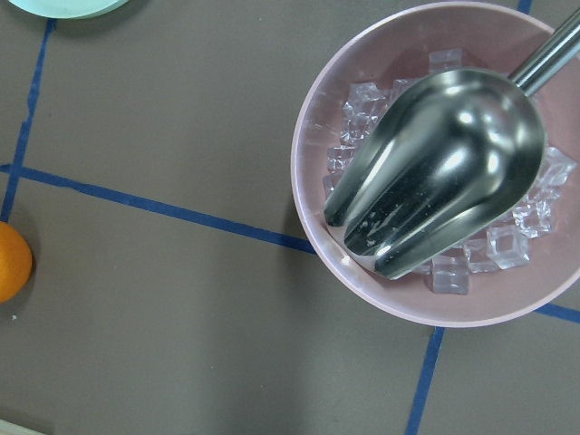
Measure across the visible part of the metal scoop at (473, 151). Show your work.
True size ≈ 9.6 cm
Edges: (429, 76), (508, 211)
Apparent size = √((508 − 429)² + (211 − 76)²) = 156 px
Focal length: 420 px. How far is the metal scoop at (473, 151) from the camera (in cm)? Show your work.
Distance from the camera = focal length × true size / apparent size = 420 × 9.6 / 156 = 25.8 cm
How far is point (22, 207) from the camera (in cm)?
38.8
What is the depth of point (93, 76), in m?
0.380
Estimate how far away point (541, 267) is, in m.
0.279
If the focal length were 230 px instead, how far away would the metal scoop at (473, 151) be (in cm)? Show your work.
Distance from the camera = focal length × true size / apparent size = 230 × 9.6 / 156 = 14.2 cm
